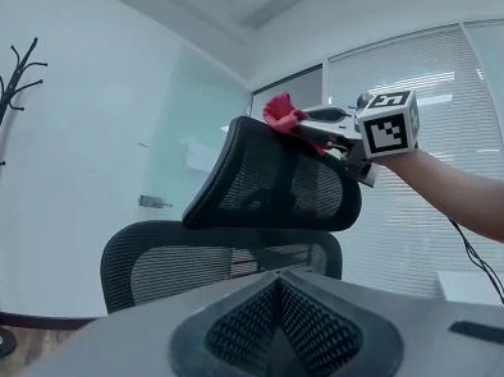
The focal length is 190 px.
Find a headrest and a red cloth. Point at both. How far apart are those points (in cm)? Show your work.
Headrest: at (274, 182), depth ~ 32.0 cm
Red cloth: at (282, 111), depth ~ 32.5 cm
Difference across the image ~ 12.2 cm
Depth difference = 32.5 - 32.0 = 0.5 cm
Total distance = sqrt(difference across the image**2 + depth difference**2) = sqrt(12.2**2 + 0.5**2) = 12.2 cm
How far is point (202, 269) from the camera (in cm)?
27.2
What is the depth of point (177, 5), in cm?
152.1
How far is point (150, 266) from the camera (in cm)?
22.0
